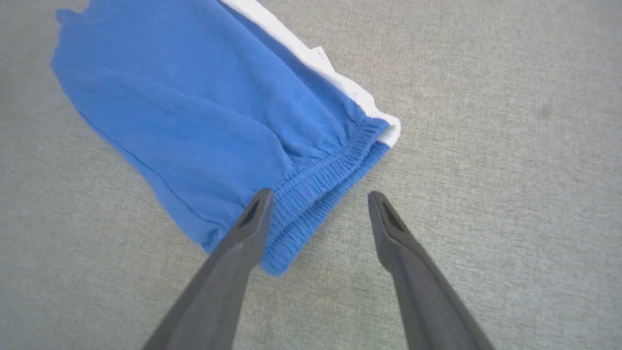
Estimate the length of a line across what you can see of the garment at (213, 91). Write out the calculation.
Actual size ≈ 15.1 cm
Edges: (142, 175), (276, 19)
Size in the image = √((276 - 142)² + (175 - 19)²) = 206 px
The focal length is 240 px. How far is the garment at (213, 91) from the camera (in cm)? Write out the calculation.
Depth = focal length · actual size / size in the image = 240 · 15.1 / 206 = 17.6 cm
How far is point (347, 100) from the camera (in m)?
0.152
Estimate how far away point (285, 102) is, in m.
0.150
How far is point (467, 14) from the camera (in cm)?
18.8
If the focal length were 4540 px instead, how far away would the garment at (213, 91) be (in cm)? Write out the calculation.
Depth = focal length · actual size / size in the image = 4540 · 15.1 / 206 = 332.8 cm
